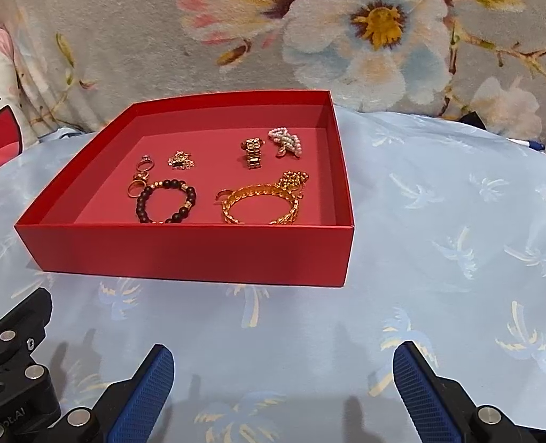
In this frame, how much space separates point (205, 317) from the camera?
0.19 meters

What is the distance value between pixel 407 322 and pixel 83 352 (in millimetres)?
194

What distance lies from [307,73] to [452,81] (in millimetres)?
204

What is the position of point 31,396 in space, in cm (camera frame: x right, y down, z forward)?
(-7.3, 4.9, 6.8)

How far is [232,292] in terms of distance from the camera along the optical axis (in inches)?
7.93

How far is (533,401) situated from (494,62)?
41.8 cm

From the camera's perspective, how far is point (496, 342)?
0.16 metres

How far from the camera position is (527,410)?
0.12m

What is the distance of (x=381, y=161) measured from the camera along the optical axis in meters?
0.31

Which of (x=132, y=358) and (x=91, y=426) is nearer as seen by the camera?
(x=91, y=426)

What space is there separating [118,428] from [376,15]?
1.483 ft

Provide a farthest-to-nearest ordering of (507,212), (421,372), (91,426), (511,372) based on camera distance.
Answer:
(507,212) > (511,372) > (421,372) > (91,426)

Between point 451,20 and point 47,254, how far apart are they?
1.635 feet

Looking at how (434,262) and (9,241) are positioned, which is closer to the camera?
(434,262)

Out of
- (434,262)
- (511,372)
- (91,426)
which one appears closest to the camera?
(91,426)

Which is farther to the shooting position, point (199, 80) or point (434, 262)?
point (199, 80)

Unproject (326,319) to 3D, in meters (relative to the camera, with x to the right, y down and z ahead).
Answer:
(0.031, 0.056, 0.182)

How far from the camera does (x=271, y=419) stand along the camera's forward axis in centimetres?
13.2

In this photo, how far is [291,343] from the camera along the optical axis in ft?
0.55

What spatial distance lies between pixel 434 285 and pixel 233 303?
0.431ft

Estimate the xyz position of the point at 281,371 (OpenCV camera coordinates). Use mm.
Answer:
(4, 75, 154)

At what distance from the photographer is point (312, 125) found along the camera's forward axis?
0.38 m

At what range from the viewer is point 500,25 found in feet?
0.97
